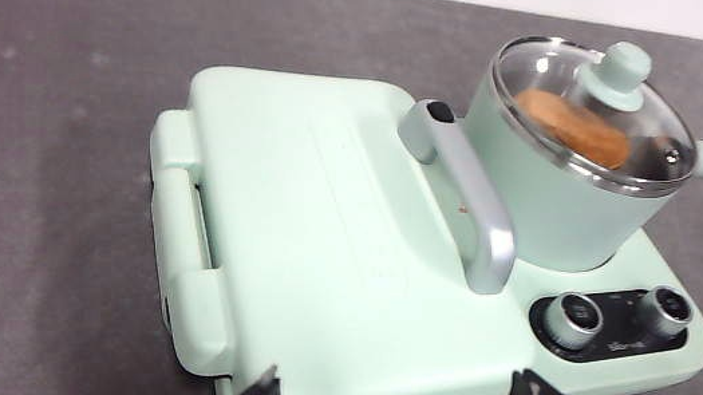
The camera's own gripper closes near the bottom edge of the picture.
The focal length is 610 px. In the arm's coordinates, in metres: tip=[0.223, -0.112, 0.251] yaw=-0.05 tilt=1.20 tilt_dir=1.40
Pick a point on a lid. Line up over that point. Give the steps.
Lid: at (591, 105)
Spot straight below the gripper: below the picture
Error right in the picture ≈ 0.152 m
Error up in the picture ≈ 0.294 m
Picture right, in the arm's axes = (cos(yaw), sin(yaw)) = (cos(-0.05), sin(-0.05)) = (0.999, -0.050)
Picture up, in the arm's axes = (-sin(yaw), cos(yaw)) = (0.050, 0.999)
Move = error right · picture right + error up · picture up = 0.152 · (0.999, -0.050) + 0.294 · (0.050, 0.999) = (0.167, 0.286) m
Goal = tip + move = (0.223, -0.112) + (0.167, 0.286) = (0.390, 0.174) m
Distance to move = √(0.167² + 0.286²) = 0.331 m
Lined up before the move (within 0.02 m)? 0.331 ≥ 0.02, so no
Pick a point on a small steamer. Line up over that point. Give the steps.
Small steamer: at (551, 198)
Spot straight below the gripper: below the picture
Error right in the picture ≈ 0.133 m
Error up in the picture ≈ 0.237 m
Picture right, in the arm's axes = (cos(yaw), sin(yaw)) = (cos(-0.05), sin(-0.05)) = (0.999, -0.050)
Picture up, in the arm's axes = (-sin(yaw), cos(yaw)) = (0.050, 0.999)
Move = error right · picture right + error up · picture up = 0.133 · (0.999, -0.050) + 0.237 · (0.050, 0.999) = (0.145, 0.230) m
Goal = tip + move = (0.223, -0.112) + (0.145, 0.230) = (0.368, 0.118) m
Distance to move = √(0.145² + 0.230²) = 0.272 m
Lined up before the move (within 0.02 m)? 0.272 ≥ 0.02, so no
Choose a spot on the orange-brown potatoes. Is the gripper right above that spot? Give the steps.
Orange-brown potatoes: at (571, 125)
Spot straight below the gripper: below the picture
Error right in the picture ≈ 0.144 m
Error up in the picture ≈ 0.288 m
Picture right, in the arm's axes = (cos(yaw), sin(yaw)) = (cos(-0.05), sin(-0.05)) = (0.999, -0.050)
Picture up, in the arm's axes = (-sin(yaw), cos(yaw)) = (0.050, 0.999)
Move = error right · picture right + error up · picture up = 0.144 · (0.999, -0.050) + 0.288 · (0.050, 0.999) = (0.158, 0.281) m
Goal = tip + move = (0.223, -0.112) + (0.158, 0.281) = (0.381, 0.169) m
Distance to move = √(0.158² + 0.281²) = 0.322 m
Lined up (within 0.02 m)? 0.322 ≥ 0.02, so no
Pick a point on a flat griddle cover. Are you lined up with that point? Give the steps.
Flat griddle cover: at (324, 232)
Spot straight below the gripper: below the picture
Error right in the picture ≈ -0.005 m
Error up in the picture ≈ 0.185 m
Picture right, in the arm's axes = (cos(yaw), sin(yaw)) = (cos(-0.05), sin(-0.05)) = (0.999, -0.050)
Picture up, in the arm's axes = (-sin(yaw), cos(yaw)) = (0.050, 0.999)
Move = error right · picture right + error up · picture up = -0.005 · (0.999, -0.050) + 0.185 · (0.050, 0.999) = (0.004, 0.185) m
Goal = tip + move = (0.223, -0.112) + (0.004, 0.185) = (0.227, 0.073) m
Distance to move = √(0.004² + 0.185²) = 0.185 m
Lined up (within 0.02 m)? 0.185 ≥ 0.02, so no
